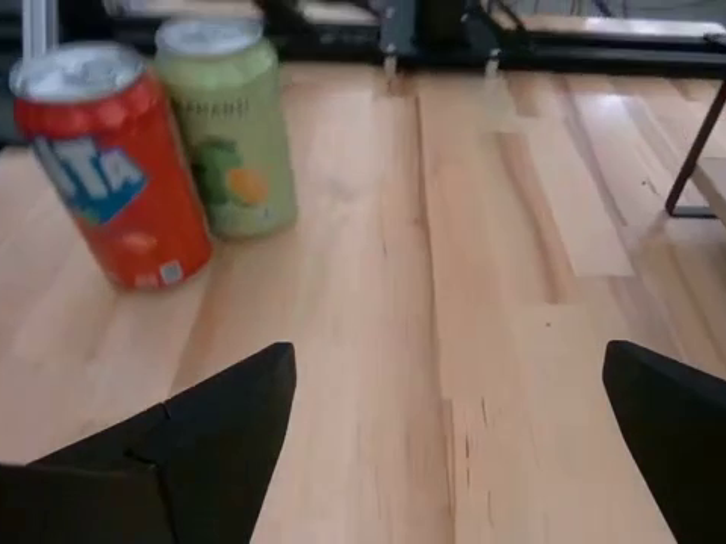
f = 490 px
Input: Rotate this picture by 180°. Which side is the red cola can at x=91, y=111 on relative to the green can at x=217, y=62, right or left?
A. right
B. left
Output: A
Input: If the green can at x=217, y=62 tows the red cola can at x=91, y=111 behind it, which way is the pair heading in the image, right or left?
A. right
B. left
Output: A
